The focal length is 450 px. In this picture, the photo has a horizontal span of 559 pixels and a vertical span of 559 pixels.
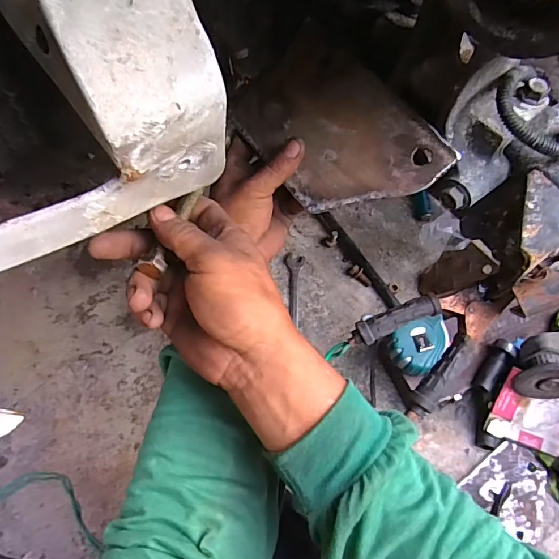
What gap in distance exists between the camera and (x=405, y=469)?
25.6 centimetres

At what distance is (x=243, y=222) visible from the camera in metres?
0.37

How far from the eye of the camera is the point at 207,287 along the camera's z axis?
25.5cm

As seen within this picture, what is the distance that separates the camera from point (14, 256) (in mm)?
224

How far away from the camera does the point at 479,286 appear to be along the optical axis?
0.37 metres

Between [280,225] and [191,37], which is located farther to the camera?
[280,225]

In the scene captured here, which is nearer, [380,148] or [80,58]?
[80,58]

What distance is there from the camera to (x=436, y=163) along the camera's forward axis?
34.4cm

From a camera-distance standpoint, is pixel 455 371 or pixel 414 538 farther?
pixel 455 371

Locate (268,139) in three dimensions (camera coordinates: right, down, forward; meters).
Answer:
(-0.010, -0.128, 0.406)

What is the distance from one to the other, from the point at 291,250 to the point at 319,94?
452 millimetres

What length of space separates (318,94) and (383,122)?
0.07 m

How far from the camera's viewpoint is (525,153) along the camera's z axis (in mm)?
354

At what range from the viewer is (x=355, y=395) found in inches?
10.55

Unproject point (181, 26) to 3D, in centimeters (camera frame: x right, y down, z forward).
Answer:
(-4.3, -11.0, 19.4)

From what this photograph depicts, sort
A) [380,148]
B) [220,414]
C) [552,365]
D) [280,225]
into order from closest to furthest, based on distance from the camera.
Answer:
[220,414] < [380,148] < [280,225] < [552,365]

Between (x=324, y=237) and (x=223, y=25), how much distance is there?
433mm

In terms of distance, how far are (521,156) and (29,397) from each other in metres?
0.76

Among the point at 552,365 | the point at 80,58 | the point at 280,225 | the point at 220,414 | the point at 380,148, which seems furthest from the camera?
the point at 552,365

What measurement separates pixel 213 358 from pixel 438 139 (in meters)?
0.24

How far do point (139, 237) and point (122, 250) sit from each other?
0.59 inches

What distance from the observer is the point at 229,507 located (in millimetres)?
296

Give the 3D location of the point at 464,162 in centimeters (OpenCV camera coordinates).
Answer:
(14.8, -9.4, 35.6)
